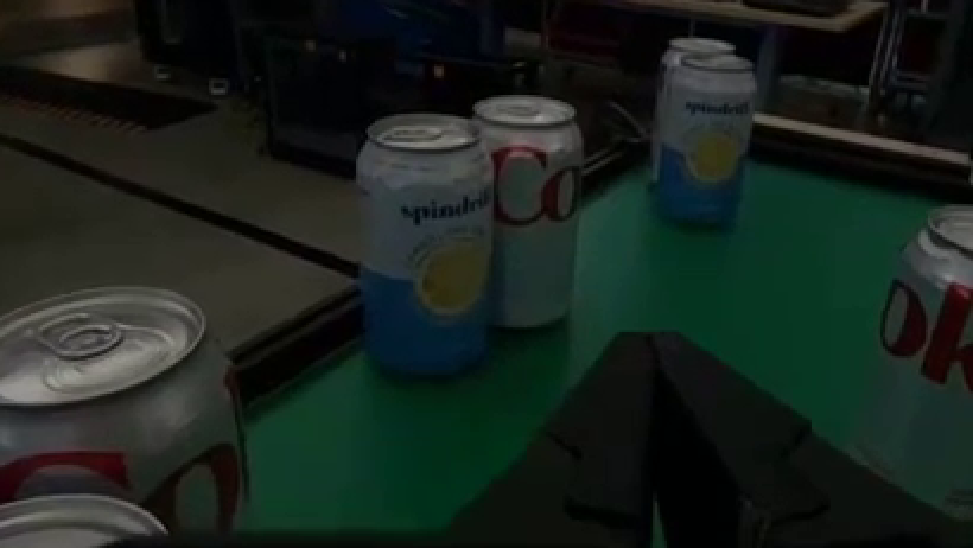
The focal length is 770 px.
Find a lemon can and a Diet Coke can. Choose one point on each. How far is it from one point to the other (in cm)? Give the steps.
Lemon can: at (425, 164), depth: about 34.3 cm
Diet Coke can: at (530, 134), depth: about 38.9 cm
Gap across the image: about 4.8 cm
Depth gap = 38.9 - 34.3 = 4.6 cm
Total distance = sqrt(gap across the image^2 + depth gap^2) = sqrt(4.8^2 + 4.6^2) = 6.6 cm
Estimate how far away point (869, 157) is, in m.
0.76
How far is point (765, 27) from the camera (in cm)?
253.6
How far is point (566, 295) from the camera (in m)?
0.44
